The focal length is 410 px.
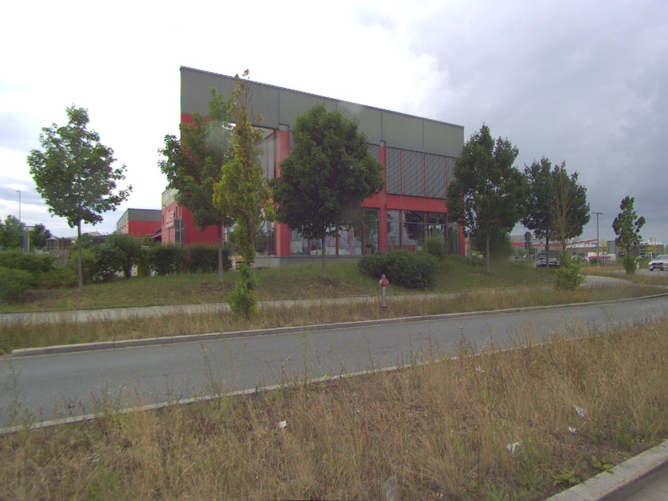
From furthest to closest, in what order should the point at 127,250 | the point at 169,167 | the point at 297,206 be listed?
the point at 127,250
the point at 297,206
the point at 169,167

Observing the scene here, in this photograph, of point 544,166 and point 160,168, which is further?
point 544,166

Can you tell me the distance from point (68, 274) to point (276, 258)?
42.2 ft

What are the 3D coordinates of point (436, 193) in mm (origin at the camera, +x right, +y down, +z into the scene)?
(8251, -4411, 33880)

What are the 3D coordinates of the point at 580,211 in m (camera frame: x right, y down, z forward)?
(17.30, -2.61, 29.93)

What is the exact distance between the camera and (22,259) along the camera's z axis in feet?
43.8

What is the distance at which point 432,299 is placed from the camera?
1313 cm

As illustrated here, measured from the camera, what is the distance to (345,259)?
25.4 meters

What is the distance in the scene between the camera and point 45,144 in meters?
13.3

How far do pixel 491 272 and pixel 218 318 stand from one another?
21.7 meters

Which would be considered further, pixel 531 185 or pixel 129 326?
pixel 531 185

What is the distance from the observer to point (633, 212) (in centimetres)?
3384

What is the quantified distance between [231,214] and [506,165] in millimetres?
22610

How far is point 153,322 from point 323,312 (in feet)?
14.1

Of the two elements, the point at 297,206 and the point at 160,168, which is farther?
the point at 297,206

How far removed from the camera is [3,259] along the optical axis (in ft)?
43.2

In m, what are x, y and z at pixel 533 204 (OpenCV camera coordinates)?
(14.05, -3.09, 29.91)

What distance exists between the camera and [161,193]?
64063mm

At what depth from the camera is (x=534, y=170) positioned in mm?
30730

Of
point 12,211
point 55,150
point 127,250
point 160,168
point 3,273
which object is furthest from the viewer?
point 12,211

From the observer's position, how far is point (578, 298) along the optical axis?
54.9 ft

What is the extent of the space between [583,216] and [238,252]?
28.3m

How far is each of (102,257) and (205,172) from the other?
6.21 m
